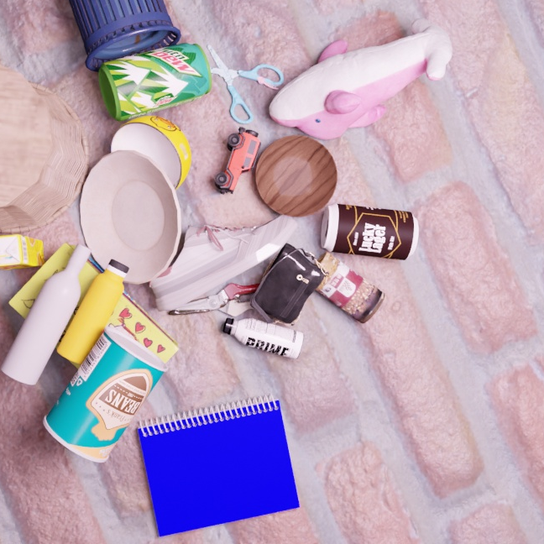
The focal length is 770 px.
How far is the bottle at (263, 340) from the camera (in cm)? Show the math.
Endpoints: (223, 324), (301, 346)
True span ≈ 11.9 cm
Span in the image = √((301 − 223)² + (346 − 324)²) = 81 px
Distance = focal length × true span / span in the image = 770 × 11.9 / 81 = 113.1 cm
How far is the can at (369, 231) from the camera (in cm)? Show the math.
Endpoints: (321, 226), (418, 237)
True span ≈ 14.1 cm
Span in the image = √((418 − 321)² + (237 − 226)²) = 98 px
Distance = focal length × true span / span in the image = 770 × 14.1 / 98 = 110.8 cm
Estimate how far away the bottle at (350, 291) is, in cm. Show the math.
Endpoints: (318, 260), (380, 306)
True span ≈ 11.2 cm
Span in the image = √((380 − 318)² + (306 − 260)²) = 77 px
Distance = focal length × true span / span in the image = 770 × 11.2 / 77 = 112.0 cm
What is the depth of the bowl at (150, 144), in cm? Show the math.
Endpoints: (116, 130), (188, 172)
True span ≈ 11.9 cm
Span in the image = √((188 − 116)² + (172 − 130)²) = 83 px
Distance = focal length × true span / span in the image = 770 × 11.9 / 83 = 110.4 cm
